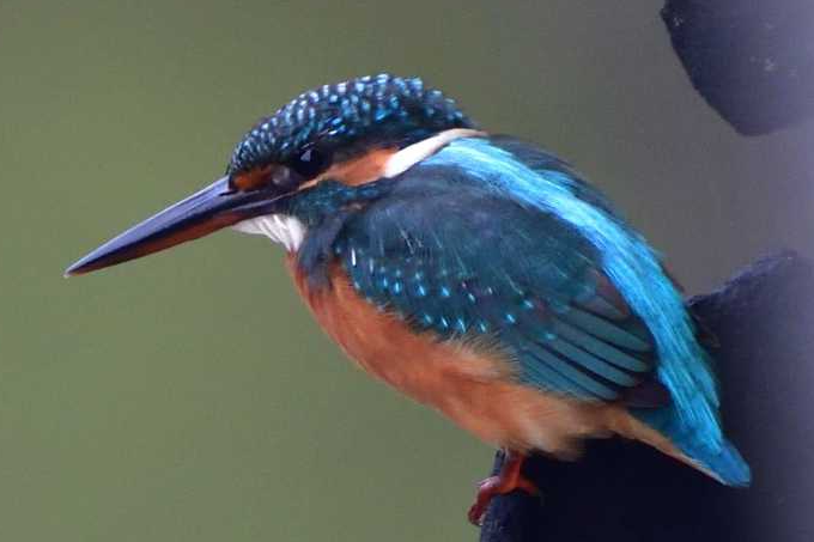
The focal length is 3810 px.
Input: Tell me how wide the kingfisher is. A rough figure will do.
Output: 5 cm
